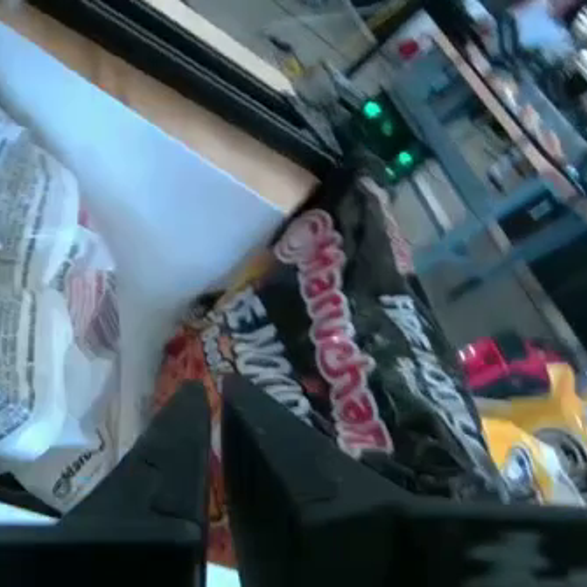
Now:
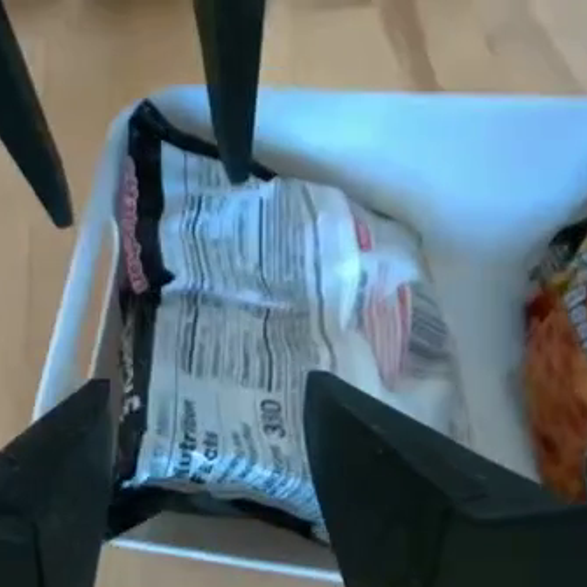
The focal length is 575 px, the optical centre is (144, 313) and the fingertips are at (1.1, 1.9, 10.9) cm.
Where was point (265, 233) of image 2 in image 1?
out of view
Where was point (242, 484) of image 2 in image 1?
out of view
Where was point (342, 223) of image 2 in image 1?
[70, 196]
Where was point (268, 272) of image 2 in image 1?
out of view
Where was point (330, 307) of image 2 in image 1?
[38, 262]
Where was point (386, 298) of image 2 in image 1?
[86, 276]
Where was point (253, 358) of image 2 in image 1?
out of view
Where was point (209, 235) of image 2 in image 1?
out of view
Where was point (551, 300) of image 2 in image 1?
[187, 340]
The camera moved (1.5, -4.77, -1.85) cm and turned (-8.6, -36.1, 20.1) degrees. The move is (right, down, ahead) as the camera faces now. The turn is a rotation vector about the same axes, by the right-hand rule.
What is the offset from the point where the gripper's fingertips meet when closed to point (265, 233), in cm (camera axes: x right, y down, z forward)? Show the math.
Match in image 1: out of view, so can't triangulate
Depth by eye ≈ 17.8 cm
Right of the camera = (x - centre x) × depth / focal length = (265 - 144) × 17.8 / 575 = 3.7 cm
Down from the camera = (y - centre y) × depth / focal length = (233 - 313) × 17.8 / 575 = -2.5 cm
Offset = (right, down, depth) - fingertips = (3.7, -2.5, 17.8) - (1.1, 1.9, 10.9) = (2.6, -4.4, 6.9) cm
Would the fingertips close on that exact spot? no
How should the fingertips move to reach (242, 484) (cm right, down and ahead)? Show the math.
Match in image 1: out of view, so can't triangulate
Depth by eye ≈ 14.2 cm
Right of the camera = (x - centre x) × depth / focal length = (242 - 144) × 14.2 / 575 = 2.4 cm
Down from the camera = (y - centre y) × depth / focal length = (484 - 313) × 14.2 / 575 = 4.2 cm
Offset = (right, down, depth) - fingertips = (2.4, 4.2, 14.2) - (1.1, 1.9, 10.9) = (1.3, 2.3, 3.3) cm
Would the fingertips close on that exact spot? no
